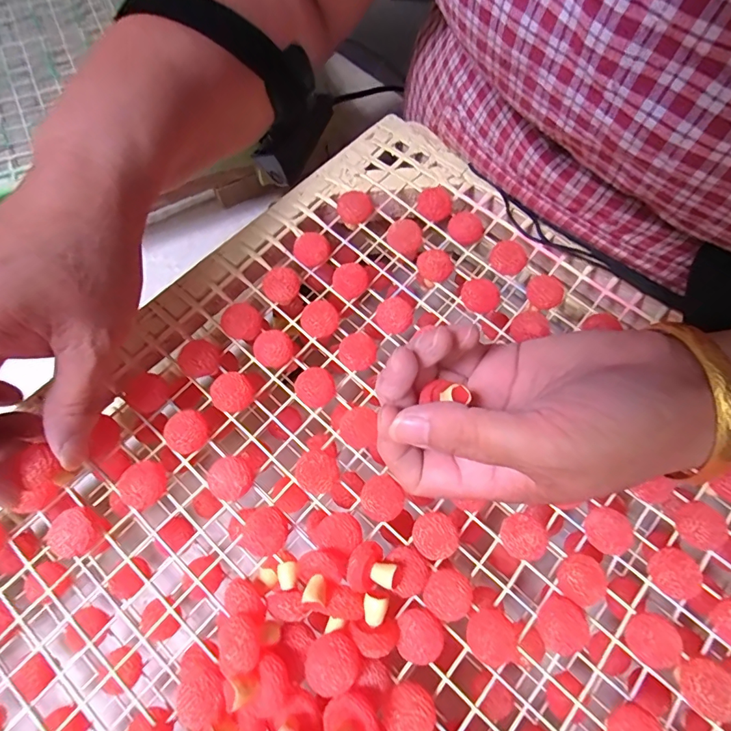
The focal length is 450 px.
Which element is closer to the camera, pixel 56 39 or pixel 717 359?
pixel 717 359

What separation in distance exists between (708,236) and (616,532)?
0.138m

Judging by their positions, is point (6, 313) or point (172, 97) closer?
point (6, 313)

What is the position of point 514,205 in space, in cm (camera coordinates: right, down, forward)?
(9.7, -10.4, 29.1)

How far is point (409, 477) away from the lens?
204 mm

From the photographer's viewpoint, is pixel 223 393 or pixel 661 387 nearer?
pixel 661 387

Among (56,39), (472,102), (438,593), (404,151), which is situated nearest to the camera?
(438,593)

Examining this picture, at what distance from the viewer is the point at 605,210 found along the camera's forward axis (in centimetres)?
23.7

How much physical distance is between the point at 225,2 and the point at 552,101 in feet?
0.585

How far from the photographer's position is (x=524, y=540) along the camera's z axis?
21.2 cm

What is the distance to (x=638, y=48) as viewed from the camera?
5.79 inches

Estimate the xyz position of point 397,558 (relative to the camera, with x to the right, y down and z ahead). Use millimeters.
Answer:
(15, 91, 210)

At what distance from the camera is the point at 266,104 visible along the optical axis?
0.281 meters

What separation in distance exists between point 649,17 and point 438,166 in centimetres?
17.5

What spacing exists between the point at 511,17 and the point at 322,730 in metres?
0.292

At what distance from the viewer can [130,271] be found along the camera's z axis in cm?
19.7

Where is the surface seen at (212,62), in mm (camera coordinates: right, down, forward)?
(-81, -160, 236)

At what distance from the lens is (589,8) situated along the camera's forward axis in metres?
0.149

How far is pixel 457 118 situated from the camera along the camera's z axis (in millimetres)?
279

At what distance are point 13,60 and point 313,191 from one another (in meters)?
0.304

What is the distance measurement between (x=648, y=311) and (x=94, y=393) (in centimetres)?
30.6

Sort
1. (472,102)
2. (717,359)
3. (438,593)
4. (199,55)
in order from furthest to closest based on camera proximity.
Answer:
(472,102) → (199,55) → (438,593) → (717,359)

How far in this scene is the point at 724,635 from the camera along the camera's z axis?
0.658ft
